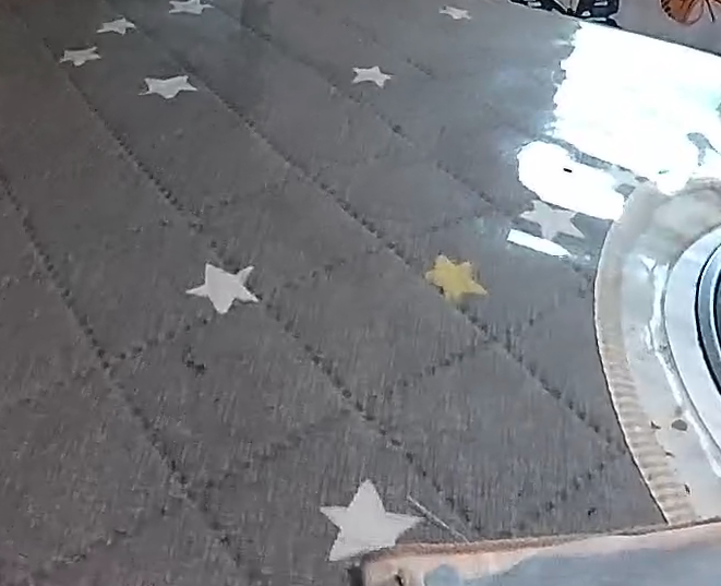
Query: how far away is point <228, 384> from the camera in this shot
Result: 22.8cm
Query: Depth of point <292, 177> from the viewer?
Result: 31.8cm
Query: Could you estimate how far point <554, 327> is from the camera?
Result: 26.2cm
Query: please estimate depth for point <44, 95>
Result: 36.3cm
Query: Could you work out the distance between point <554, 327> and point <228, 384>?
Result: 10.8cm
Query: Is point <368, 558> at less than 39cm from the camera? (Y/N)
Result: Y
